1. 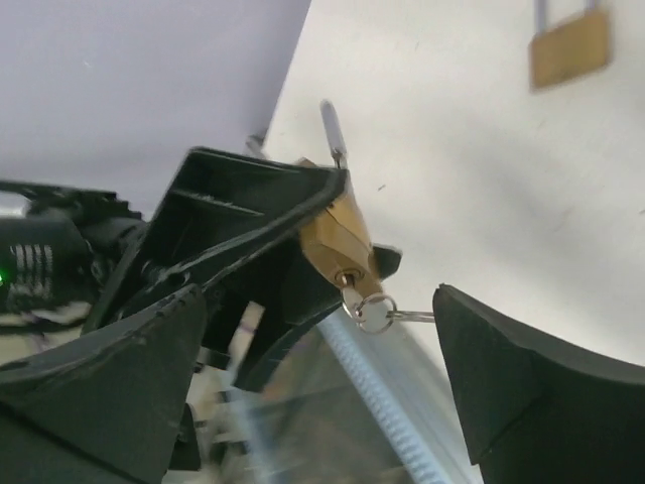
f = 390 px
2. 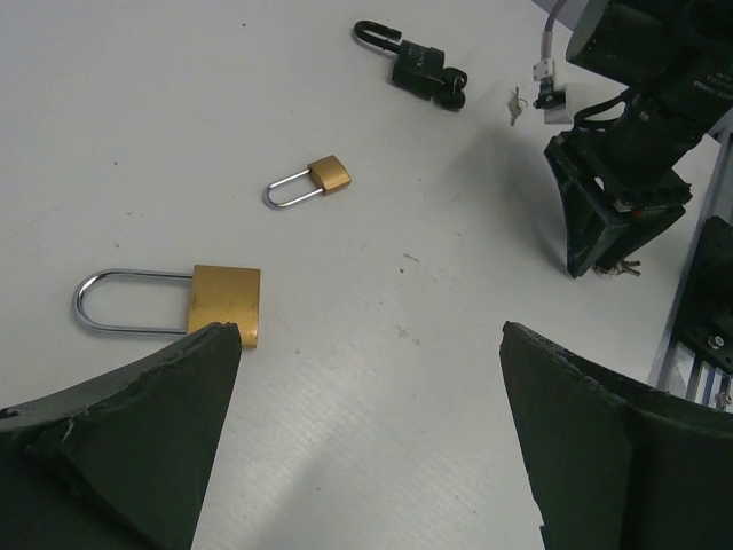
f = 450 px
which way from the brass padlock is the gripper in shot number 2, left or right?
right
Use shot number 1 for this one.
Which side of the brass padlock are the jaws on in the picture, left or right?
left
